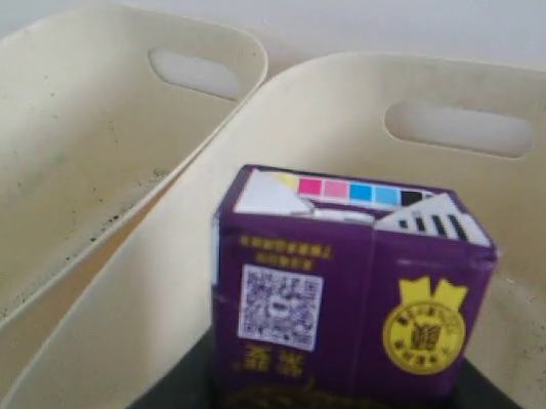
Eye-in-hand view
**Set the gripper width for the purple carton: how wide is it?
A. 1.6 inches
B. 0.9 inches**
A

